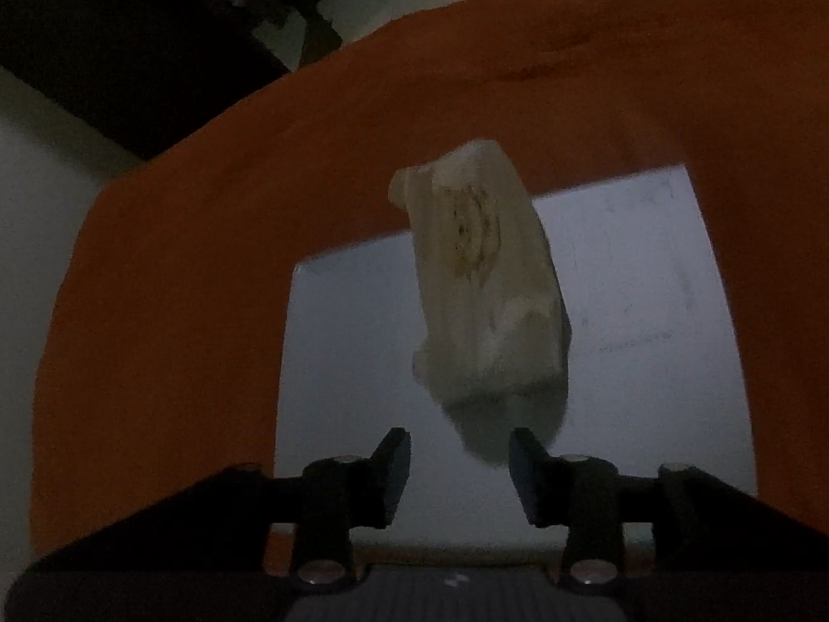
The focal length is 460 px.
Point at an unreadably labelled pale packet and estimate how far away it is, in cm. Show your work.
Pixel: (492, 308)
Opposite edges: (450, 151), (501, 396)
Size in the image = sqrt((501 - 450)**2 + (396 - 151)**2) = 250 px
Actual size ~ 13.8 cm
Depth = focal length * actual size / size in the image = 460 * 13.8 / 250 = 25.4 cm
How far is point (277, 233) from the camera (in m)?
0.479
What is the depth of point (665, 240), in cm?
26.6
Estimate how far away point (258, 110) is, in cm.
59.8
